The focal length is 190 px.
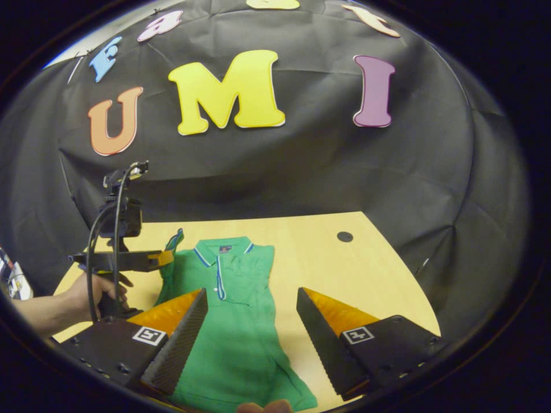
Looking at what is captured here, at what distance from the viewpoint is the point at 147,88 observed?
15.63 inches

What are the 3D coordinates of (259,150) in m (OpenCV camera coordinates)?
(-0.047, -0.198, 0.548)

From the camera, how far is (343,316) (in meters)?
0.093

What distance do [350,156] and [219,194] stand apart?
1.580ft

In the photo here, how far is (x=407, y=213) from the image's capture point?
575 mm

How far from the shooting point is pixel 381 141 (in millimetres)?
514

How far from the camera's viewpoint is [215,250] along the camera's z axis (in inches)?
19.51

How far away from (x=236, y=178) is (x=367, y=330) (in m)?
0.592

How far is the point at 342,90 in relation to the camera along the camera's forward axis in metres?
0.414

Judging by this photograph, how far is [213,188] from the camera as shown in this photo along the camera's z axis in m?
0.618

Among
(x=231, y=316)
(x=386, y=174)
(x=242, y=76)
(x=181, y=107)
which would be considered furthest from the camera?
(x=386, y=174)

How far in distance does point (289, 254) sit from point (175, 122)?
0.593m

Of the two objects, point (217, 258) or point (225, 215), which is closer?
point (217, 258)

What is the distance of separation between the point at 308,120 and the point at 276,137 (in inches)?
4.58

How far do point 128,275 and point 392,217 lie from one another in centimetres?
93.1

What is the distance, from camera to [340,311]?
10.1cm

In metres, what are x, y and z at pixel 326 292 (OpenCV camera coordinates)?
(0.125, 0.224, 0.373)

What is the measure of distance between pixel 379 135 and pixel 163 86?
29.67 inches

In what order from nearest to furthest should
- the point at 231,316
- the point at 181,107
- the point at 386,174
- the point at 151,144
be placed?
the point at 231,316 → the point at 181,107 → the point at 151,144 → the point at 386,174

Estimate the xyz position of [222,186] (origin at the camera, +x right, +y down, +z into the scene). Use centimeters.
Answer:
(-18.3, -7.9, 61.6)

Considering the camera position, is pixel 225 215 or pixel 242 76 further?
pixel 225 215

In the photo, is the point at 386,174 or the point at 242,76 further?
the point at 386,174

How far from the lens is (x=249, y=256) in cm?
46.7
